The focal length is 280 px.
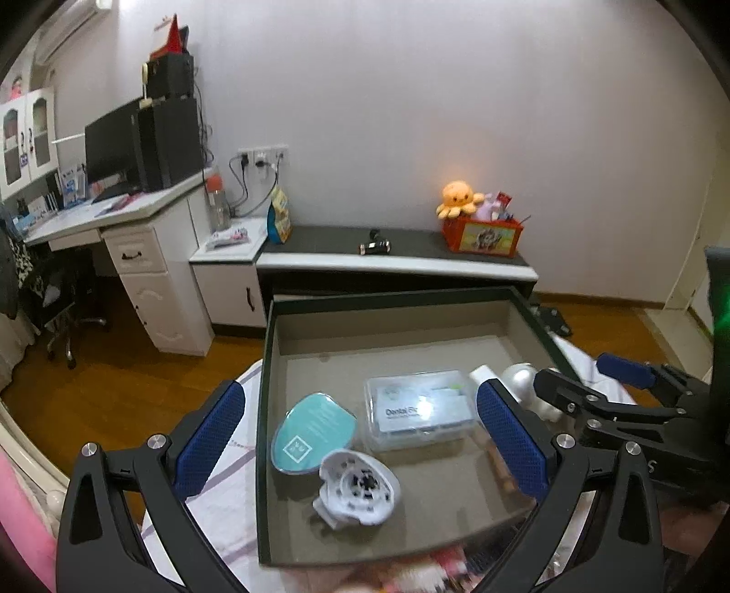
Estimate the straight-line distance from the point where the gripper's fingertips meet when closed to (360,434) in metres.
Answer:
0.119

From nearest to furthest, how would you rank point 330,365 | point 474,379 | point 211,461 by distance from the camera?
point 211,461, point 474,379, point 330,365

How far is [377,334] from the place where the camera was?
0.308 metres

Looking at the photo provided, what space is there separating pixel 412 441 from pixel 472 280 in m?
0.967

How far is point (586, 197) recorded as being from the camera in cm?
112.2

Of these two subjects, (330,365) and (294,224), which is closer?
(330,365)

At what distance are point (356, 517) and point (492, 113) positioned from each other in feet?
4.587

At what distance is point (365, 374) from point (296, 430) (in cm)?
10.2

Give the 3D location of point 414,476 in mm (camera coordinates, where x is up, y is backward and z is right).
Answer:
(-140, -189, 44)

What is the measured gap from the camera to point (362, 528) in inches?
6.09

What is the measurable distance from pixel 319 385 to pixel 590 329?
1.873 m

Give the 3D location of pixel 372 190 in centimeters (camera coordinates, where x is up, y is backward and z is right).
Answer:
(49.4, -120.8, 6.5)

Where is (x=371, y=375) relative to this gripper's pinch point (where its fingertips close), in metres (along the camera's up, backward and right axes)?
(-0.040, -0.139, 0.013)

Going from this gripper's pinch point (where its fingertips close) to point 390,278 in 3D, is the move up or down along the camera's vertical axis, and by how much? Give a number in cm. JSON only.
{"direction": "up", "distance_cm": 11.4}

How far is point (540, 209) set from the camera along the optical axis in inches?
47.53

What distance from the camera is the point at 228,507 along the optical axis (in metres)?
0.158

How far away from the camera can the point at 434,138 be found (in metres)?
1.050

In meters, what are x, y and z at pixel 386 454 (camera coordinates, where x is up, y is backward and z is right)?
(-0.126, -0.206, 0.023)

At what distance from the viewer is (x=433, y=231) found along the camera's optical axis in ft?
4.323

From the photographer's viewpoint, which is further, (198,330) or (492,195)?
(492,195)

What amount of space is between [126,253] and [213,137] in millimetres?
660

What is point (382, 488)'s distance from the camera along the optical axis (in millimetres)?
145

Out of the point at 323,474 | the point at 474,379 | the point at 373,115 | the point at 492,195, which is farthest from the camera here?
the point at 492,195

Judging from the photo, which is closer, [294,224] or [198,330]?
[198,330]

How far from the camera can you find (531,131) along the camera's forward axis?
0.969 meters

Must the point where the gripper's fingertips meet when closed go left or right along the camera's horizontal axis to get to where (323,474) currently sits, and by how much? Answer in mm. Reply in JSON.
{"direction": "left", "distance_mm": 22}

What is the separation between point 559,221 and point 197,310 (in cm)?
189.7
